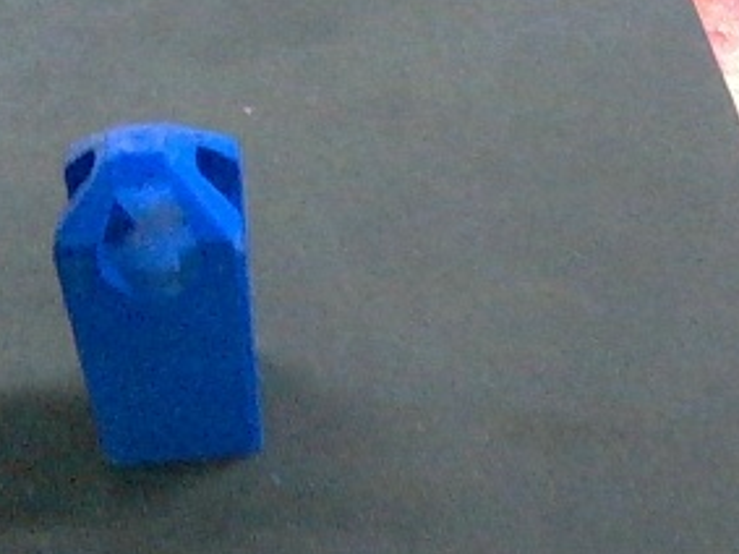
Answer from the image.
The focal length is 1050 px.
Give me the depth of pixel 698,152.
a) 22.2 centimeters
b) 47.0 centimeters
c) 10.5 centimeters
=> b)
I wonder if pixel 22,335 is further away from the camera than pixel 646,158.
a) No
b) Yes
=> a)
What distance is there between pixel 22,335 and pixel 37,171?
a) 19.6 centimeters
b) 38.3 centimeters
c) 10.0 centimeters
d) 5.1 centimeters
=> c)
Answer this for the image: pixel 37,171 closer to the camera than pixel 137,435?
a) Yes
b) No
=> b)
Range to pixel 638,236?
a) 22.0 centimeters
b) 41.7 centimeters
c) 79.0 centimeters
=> b)
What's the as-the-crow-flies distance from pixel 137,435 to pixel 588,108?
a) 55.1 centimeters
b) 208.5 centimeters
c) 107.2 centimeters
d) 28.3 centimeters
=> d)
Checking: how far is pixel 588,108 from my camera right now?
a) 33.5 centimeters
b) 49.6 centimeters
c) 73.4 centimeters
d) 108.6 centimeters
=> b)
